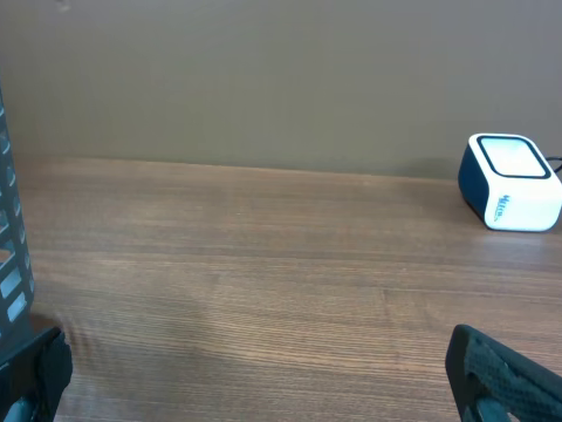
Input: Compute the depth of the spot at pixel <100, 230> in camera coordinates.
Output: 44.5 cm
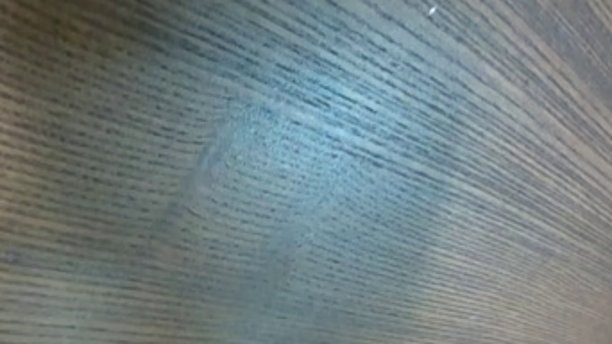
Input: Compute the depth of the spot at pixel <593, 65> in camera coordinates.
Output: 17.8 cm
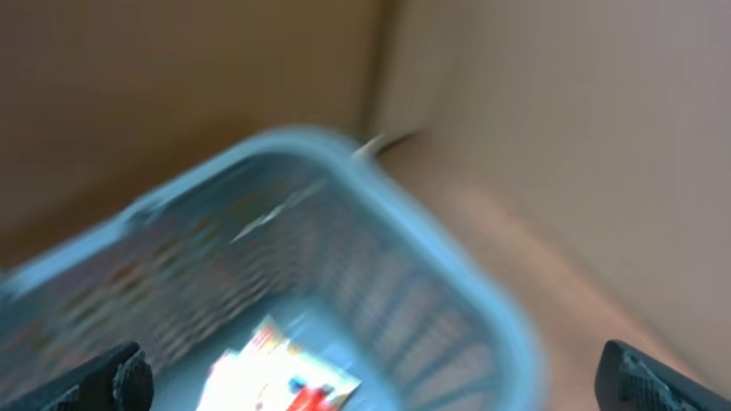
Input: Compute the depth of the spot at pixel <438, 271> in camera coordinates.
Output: 33.3 cm
